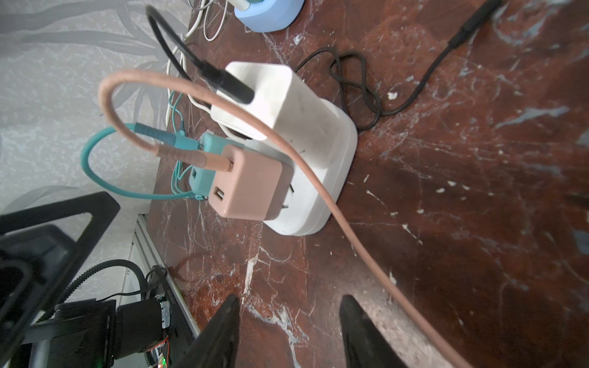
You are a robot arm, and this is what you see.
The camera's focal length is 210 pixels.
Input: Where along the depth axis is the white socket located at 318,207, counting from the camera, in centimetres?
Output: 14.2 centimetres
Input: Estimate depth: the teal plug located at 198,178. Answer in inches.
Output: 5.7 inches
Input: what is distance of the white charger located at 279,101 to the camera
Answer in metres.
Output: 0.087 metres
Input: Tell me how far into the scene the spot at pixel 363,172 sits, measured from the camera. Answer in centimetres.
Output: 14.7 centimetres
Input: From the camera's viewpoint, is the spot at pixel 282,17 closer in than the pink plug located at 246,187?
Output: Nope
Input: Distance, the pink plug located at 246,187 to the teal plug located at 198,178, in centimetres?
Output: 4.1 centimetres
